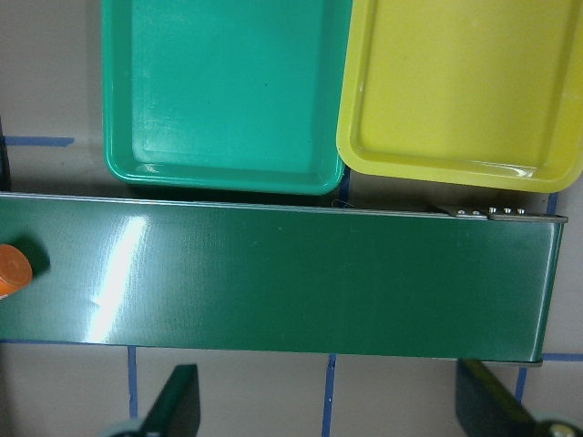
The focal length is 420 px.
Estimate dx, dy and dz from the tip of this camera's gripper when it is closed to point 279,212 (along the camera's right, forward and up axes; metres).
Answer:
(-0.025, 0.247, 0.063)

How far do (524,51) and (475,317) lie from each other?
0.927 feet

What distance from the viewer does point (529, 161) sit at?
46.7cm

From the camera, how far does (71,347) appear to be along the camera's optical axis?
1.678 ft

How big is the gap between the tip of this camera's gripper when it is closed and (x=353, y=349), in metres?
0.290

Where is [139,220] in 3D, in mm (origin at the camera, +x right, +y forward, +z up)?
(-148, 409, -2)

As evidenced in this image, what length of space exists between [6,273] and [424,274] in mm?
398

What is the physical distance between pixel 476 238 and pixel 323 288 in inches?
6.20

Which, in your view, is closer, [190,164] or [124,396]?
[190,164]

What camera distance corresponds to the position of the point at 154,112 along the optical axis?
0.454 meters

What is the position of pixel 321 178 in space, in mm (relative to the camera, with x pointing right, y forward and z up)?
(30, 456, 43)

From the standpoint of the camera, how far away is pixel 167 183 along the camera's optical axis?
445 millimetres

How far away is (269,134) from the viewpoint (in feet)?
1.510

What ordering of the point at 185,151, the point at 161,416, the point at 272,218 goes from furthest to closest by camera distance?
the point at 185,151 > the point at 272,218 > the point at 161,416

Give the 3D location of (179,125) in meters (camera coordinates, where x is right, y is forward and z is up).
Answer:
(-0.122, 0.457, 0.101)

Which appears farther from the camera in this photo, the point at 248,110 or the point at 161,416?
the point at 248,110

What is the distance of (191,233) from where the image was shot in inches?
16.19

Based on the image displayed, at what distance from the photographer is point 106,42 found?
0.420 metres

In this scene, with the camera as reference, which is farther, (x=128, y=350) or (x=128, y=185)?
(x=128, y=350)

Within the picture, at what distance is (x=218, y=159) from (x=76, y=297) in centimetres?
20.2

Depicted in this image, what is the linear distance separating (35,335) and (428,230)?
0.411m

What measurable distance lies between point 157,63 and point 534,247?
427 mm

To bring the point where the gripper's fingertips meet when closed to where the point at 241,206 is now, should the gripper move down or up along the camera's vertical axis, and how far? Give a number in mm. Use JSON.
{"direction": "up", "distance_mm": 70}

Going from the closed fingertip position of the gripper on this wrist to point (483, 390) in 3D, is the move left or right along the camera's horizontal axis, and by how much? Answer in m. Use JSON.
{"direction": "right", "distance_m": 0.044}

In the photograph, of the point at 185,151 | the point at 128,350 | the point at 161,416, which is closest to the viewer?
the point at 161,416

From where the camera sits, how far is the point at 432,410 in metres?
0.530

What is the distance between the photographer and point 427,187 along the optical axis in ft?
1.558
